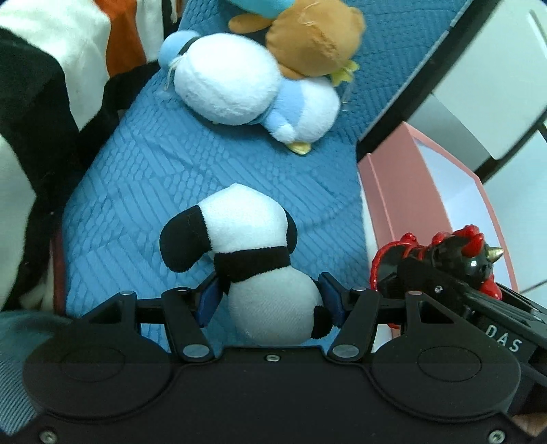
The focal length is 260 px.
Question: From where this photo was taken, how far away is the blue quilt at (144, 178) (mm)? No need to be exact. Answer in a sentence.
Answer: It's 255 mm away.

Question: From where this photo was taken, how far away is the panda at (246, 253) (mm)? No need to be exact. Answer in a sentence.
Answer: It's 132 mm away.

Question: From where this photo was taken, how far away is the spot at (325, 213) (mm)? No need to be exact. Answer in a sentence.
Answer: It's 336 mm away.

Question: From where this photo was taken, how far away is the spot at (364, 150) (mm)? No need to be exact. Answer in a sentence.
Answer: It's 425 mm away.

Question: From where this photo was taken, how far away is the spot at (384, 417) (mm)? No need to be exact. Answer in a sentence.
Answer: It's 36 mm away.

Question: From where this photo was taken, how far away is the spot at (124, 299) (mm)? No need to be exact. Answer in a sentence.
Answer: It's 83 mm away.

